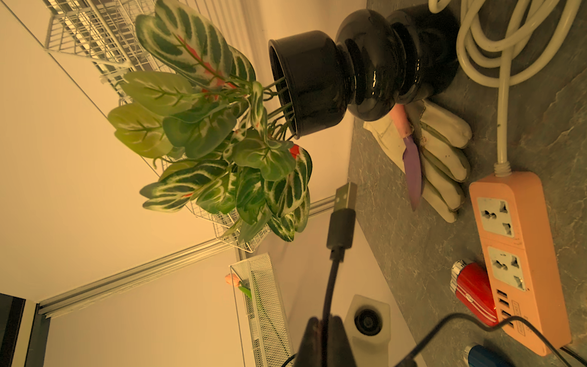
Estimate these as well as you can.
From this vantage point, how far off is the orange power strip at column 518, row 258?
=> 205mm
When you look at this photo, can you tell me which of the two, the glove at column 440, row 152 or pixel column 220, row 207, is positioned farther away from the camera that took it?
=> the glove at column 440, row 152
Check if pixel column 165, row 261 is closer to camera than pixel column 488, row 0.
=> no
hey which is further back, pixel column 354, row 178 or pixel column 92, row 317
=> pixel column 92, row 317
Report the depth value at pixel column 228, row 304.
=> 765mm
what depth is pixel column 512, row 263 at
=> 214mm
